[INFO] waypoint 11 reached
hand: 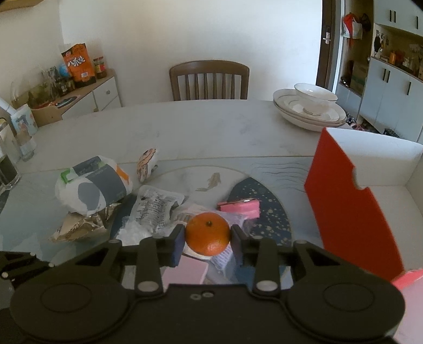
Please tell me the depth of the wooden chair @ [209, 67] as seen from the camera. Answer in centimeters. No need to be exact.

Estimated at 94 centimeters.

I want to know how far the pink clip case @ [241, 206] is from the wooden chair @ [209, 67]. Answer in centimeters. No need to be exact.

92 centimeters or so.

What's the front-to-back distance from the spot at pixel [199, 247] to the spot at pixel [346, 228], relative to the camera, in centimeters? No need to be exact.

The spot at pixel [346, 228] sits 5 centimeters further back.

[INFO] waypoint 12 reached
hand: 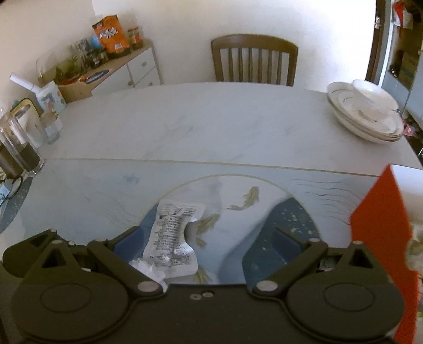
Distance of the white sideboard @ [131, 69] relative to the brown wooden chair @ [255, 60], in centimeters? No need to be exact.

Approximately 62 centimeters.

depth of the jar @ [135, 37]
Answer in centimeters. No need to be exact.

The jar @ [135, 37] sits about 85 centimeters away.

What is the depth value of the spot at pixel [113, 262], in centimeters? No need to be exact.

7 centimeters from the camera.

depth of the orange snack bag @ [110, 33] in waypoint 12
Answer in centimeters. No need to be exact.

Its depth is about 73 centimeters.

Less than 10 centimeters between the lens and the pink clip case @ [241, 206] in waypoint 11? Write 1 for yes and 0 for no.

0

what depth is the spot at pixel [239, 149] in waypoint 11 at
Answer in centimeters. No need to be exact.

About 36 centimeters.

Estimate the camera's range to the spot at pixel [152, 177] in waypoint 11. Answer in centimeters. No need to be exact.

Estimated at 31 centimeters.

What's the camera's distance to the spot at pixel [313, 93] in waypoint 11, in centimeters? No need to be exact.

Close to 39 centimeters.

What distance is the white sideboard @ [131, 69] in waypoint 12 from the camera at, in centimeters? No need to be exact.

I'd estimate 81 centimeters.

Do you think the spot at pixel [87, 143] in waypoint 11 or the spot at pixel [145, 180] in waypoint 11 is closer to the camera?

That would be the spot at pixel [145, 180] in waypoint 11.

